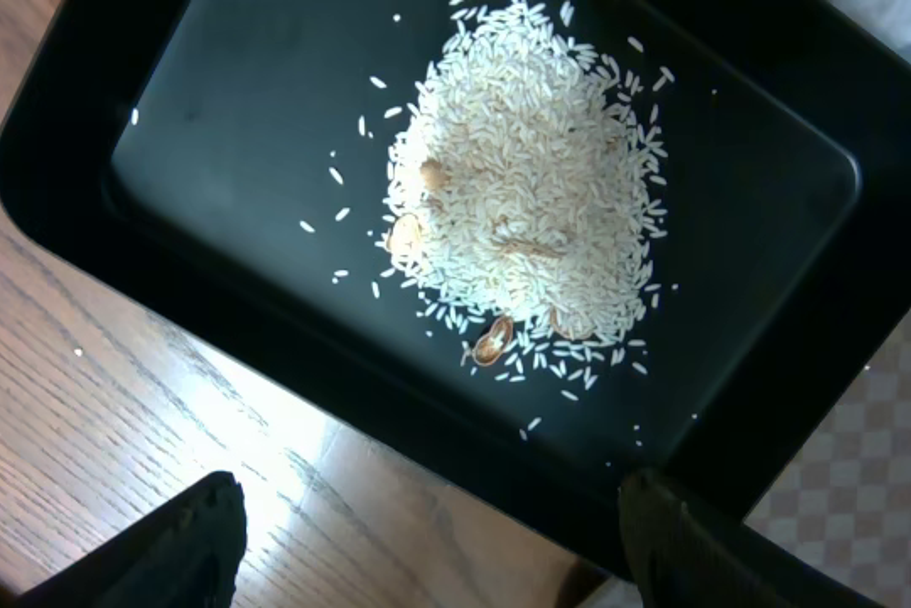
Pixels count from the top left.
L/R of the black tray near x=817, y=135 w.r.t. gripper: Right
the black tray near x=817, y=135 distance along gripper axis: 14 cm
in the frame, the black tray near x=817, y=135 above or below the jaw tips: Above
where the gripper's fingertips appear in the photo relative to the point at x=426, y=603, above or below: Above
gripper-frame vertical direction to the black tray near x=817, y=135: Up
